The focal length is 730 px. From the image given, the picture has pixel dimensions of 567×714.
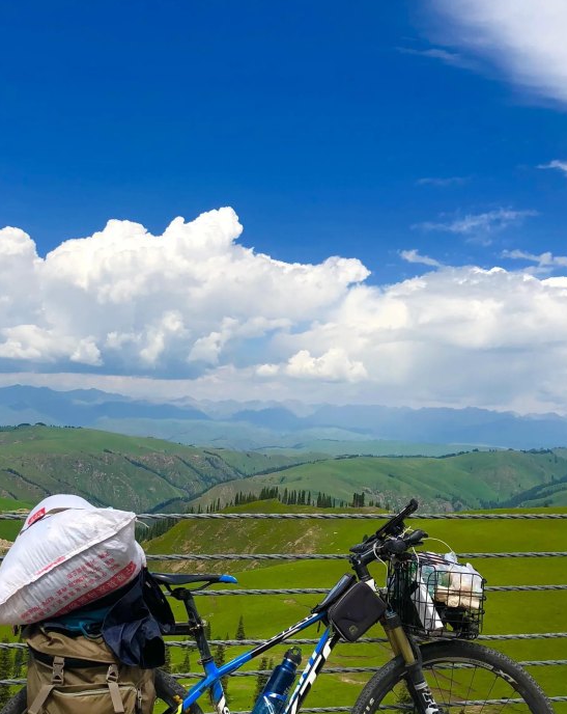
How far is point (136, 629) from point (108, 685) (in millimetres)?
283

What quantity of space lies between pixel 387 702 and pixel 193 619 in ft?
4.38

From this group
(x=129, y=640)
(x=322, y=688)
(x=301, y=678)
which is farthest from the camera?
(x=322, y=688)

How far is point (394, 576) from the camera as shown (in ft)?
13.7

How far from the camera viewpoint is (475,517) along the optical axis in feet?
17.0

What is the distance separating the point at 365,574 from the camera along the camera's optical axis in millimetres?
4133

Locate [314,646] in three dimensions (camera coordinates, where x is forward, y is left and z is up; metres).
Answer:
(4.14, -0.18, -1.69)

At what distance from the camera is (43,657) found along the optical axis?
3.36 metres

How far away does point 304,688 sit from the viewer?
4013mm

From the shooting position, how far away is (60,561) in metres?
3.32

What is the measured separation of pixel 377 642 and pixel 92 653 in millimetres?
1989

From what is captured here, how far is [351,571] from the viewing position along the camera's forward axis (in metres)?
4.07

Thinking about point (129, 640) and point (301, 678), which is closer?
point (129, 640)

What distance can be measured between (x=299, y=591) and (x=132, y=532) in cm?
196

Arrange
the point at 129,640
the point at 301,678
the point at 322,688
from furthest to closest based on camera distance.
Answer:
the point at 322,688 > the point at 301,678 > the point at 129,640

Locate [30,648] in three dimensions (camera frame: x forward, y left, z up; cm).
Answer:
(336, 121, -140)

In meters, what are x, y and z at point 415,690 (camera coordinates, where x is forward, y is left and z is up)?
(4.17, -0.77, -1.96)

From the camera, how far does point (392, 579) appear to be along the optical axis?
4.18m

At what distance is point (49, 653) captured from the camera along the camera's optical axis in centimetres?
332

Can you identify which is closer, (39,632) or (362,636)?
(39,632)

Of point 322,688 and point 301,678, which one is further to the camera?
point 322,688

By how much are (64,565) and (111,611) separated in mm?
339

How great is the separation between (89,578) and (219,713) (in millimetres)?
1167
